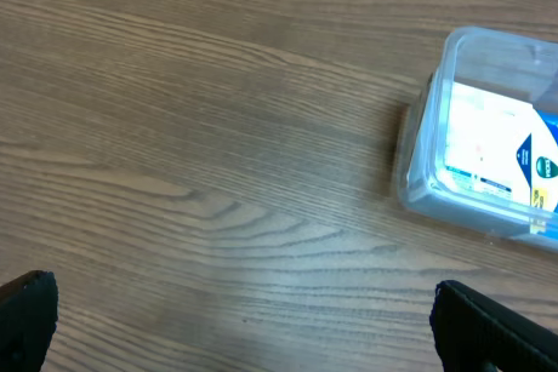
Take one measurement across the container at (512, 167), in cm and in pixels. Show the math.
Actual span ≈ 14.9 cm
Opposite edges: (505, 236), (553, 44)
Apparent span = √((553 − 505)² + (236 − 44)²) = 198 px
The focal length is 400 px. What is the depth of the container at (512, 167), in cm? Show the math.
Distance from the camera = focal length × actual span / apparent span = 400 × 14.9 / 198 = 30.1 cm
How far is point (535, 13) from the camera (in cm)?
41.3
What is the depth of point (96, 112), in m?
0.370
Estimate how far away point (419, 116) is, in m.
0.318
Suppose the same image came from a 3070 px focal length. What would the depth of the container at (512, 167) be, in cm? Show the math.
Distance from the camera = focal length × actual span / apparent span = 3070 × 14.9 / 198 = 231.0 cm
